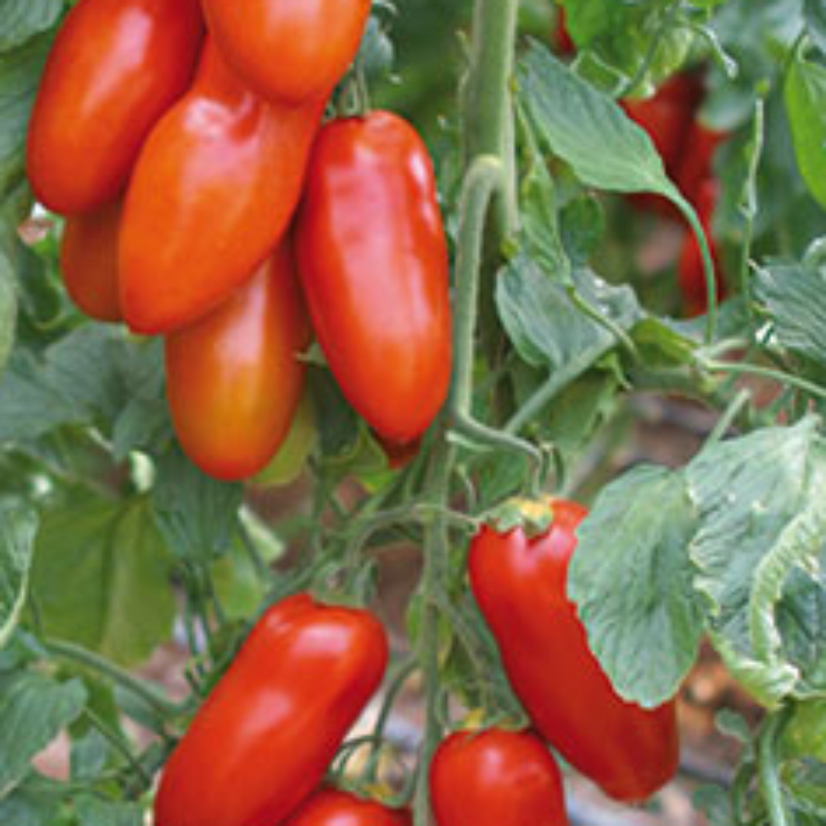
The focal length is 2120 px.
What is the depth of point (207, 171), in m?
0.705
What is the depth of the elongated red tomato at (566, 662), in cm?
77.1
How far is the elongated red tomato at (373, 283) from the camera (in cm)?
73.8
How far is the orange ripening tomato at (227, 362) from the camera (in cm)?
76.3
